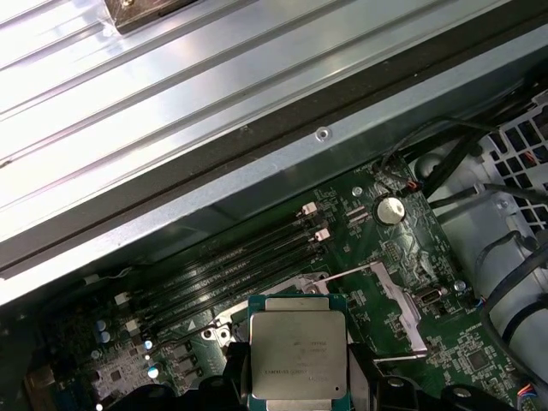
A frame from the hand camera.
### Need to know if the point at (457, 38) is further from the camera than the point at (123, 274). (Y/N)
N

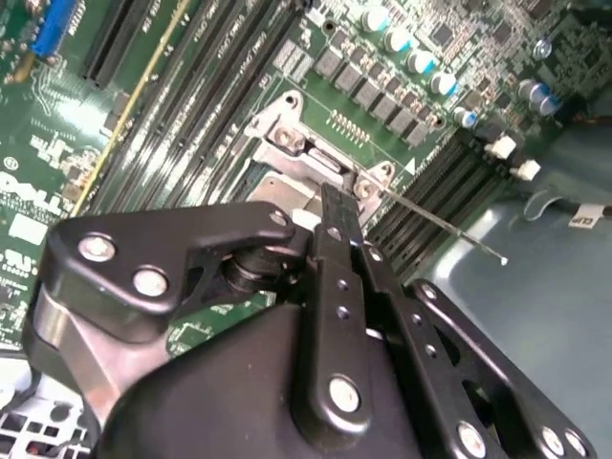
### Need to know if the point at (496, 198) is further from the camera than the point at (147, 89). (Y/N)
Y

